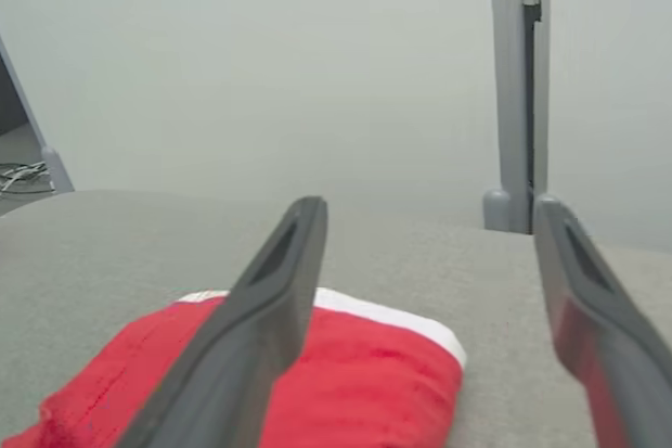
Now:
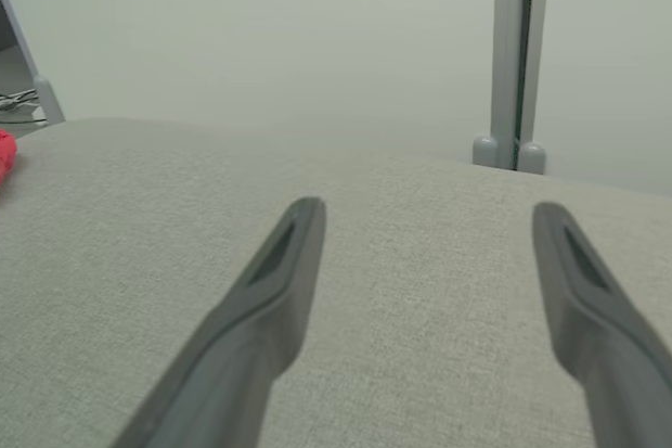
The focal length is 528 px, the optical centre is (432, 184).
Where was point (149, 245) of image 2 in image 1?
[86, 348]
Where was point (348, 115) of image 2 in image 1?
[350, 173]
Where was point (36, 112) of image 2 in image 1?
[51, 181]
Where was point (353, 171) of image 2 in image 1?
[332, 246]
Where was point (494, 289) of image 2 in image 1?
[483, 401]
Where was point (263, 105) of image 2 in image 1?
[264, 167]
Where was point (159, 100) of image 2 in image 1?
[162, 166]
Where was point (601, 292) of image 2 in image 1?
on the gripper
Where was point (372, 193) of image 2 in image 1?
[349, 272]
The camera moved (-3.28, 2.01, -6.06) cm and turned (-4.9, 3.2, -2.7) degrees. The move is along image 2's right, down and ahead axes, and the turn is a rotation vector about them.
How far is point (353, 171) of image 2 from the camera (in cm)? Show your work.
Same point in image 1: (332, 246)
Lens distortion: small
Corrected for the turn = (332, 246) rotated by (4.9, -3.2, 2.7) degrees = (300, 196)
Parallax in x = 300 - 353 = -53 px
Pixels from centre = 300 - 432 = -132 px
Depth = (focal length * move right - pixels from centre * move ahead) / parallax = (528 * (-3.28) - (-132) * (-6.06)) / (-53) = (-1731.84 - 799.92) / (-53) = -2531.76 / (-53) = 47.8 cm
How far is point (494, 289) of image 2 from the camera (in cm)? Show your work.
Same point in image 1: (483, 401)
Lens distortion: small
Corrected for the turn = (483, 401) rotated by (4.9, -3.2, 2.7) degrees = (443, 351)
Parallax in y = 351 - 289 = 62 px
Pixels from centre = 351 - 184 = 167 px
Depth = (focal length * move down - pixels from centre * move ahead) / parallax = (528 * 2.01 - 167 * (-6.06)) / 62 = (1061.28 - (-1012.02)) / 62 = 2073.3 / 62 = 33.4 cm
